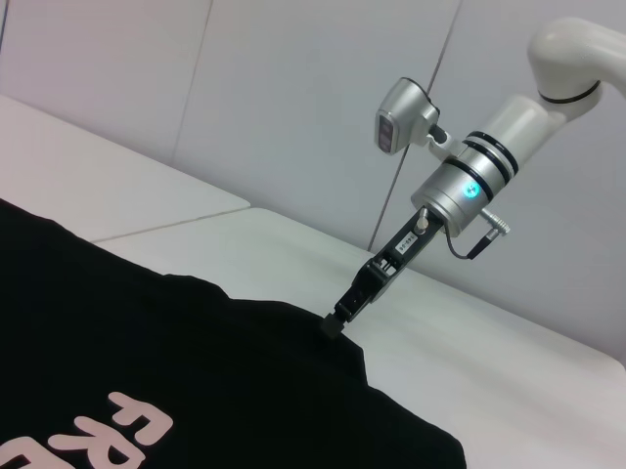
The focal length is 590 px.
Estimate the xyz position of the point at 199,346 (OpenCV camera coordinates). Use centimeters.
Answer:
(-8.1, 8.2, 45.0)

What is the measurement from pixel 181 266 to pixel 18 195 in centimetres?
19.2

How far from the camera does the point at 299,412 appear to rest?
41.0 cm

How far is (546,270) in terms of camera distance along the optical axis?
0.804 metres

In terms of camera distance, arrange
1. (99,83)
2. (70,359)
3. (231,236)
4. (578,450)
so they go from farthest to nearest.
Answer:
1. (99,83)
2. (231,236)
3. (578,450)
4. (70,359)

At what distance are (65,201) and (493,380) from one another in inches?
19.08

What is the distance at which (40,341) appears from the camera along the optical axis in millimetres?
400

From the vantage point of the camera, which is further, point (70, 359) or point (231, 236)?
point (231, 236)

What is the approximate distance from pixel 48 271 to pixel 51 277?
0.039 ft

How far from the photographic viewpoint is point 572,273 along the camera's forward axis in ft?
2.609

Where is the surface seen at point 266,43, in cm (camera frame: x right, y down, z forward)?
(-5.7, -27.8, 85.6)

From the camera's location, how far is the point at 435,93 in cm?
79.2

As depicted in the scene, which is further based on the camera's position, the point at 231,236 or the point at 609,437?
the point at 231,236

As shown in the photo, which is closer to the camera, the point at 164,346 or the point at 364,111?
the point at 164,346

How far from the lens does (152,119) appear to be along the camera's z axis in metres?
0.941

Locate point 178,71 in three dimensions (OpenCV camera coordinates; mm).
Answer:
(-194, -252, 910)

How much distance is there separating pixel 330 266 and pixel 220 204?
196 mm

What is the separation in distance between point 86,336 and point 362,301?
0.721ft

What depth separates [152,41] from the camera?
91.4cm

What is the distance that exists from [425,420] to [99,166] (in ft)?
1.849

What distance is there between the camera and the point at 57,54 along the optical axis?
0.968 m

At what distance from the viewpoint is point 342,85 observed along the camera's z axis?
2.729 ft

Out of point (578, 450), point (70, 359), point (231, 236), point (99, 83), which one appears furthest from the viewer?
point (99, 83)
